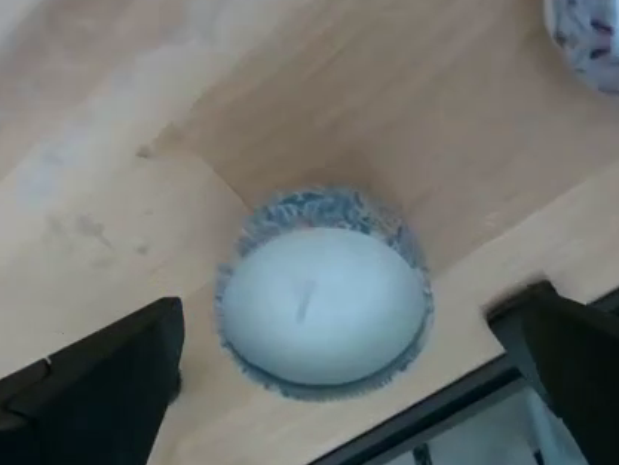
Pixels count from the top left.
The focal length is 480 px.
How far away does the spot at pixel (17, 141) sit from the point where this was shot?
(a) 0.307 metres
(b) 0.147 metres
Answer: b
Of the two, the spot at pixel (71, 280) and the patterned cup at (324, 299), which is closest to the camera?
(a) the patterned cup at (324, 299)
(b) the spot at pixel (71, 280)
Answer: a
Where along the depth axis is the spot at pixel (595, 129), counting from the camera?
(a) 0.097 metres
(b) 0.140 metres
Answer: b
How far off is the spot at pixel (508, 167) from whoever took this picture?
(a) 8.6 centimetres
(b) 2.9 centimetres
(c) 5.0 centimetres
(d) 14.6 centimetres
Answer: d
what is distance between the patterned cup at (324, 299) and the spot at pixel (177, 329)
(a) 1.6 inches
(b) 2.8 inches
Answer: a
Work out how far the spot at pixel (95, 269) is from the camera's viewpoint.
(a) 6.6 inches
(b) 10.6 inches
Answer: a
